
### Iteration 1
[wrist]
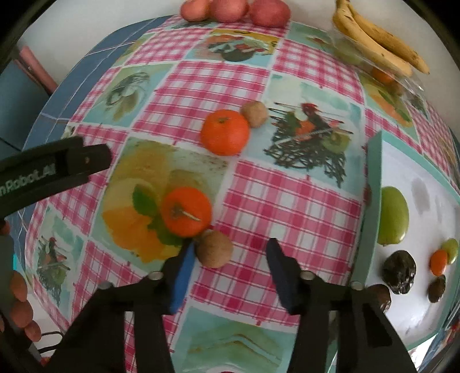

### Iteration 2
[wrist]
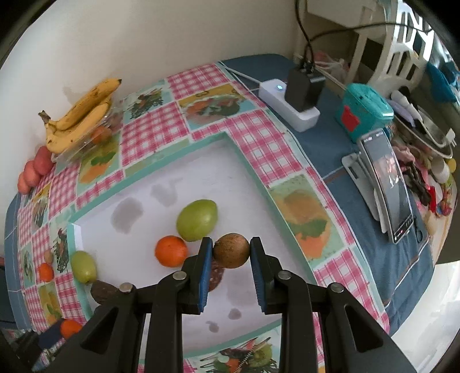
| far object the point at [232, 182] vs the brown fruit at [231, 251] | The point at [232, 182]. |
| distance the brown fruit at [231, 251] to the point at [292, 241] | 9 centimetres. |
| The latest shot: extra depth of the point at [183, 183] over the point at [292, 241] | 6 centimetres. |
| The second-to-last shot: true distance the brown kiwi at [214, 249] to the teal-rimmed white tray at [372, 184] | 15 centimetres. |
